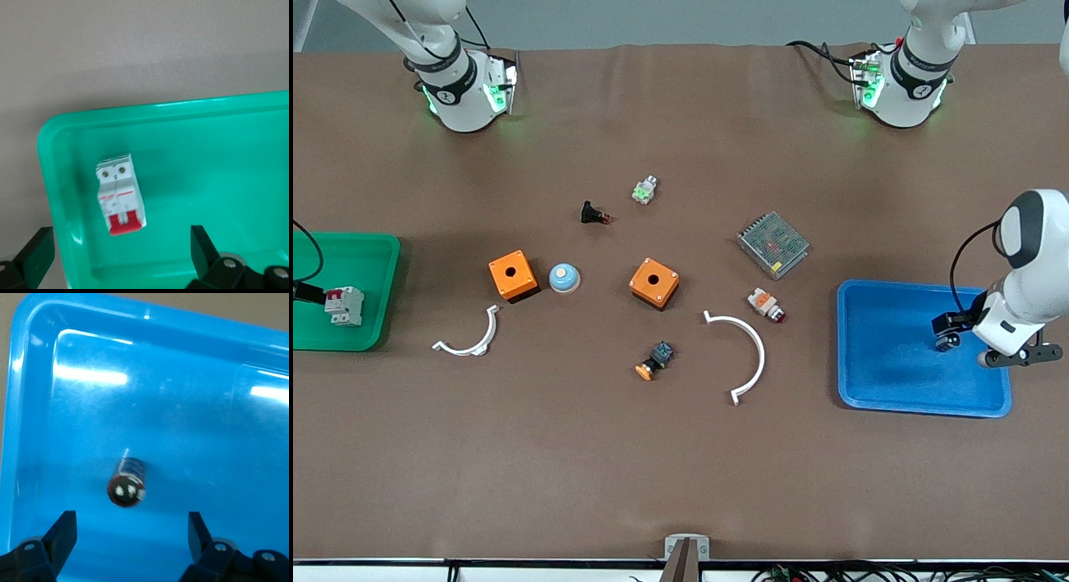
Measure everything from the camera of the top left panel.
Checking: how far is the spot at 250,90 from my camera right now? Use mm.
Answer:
268 mm.
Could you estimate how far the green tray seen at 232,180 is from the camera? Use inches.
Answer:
11.6 in.
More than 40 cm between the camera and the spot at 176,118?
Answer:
No.
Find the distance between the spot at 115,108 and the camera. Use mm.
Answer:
248 mm.
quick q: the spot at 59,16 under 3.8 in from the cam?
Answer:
No.
